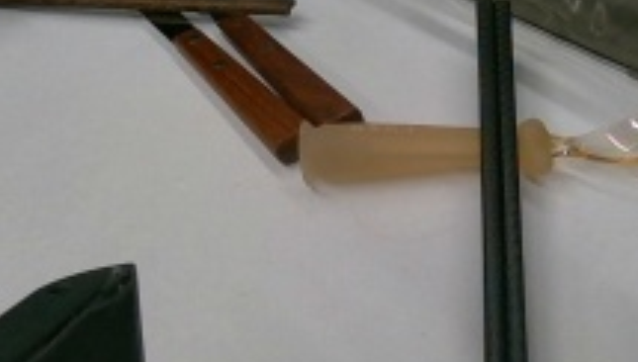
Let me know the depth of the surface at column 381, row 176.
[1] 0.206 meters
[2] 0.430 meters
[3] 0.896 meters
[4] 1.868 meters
1
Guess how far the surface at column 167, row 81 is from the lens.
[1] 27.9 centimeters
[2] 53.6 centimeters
1
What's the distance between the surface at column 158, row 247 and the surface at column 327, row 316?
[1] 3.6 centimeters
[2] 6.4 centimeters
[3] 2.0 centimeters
2
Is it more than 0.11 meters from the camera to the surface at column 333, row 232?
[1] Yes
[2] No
1
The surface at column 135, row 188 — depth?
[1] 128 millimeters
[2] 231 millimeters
2
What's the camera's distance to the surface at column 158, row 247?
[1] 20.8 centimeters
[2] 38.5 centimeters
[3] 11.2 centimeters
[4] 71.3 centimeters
1
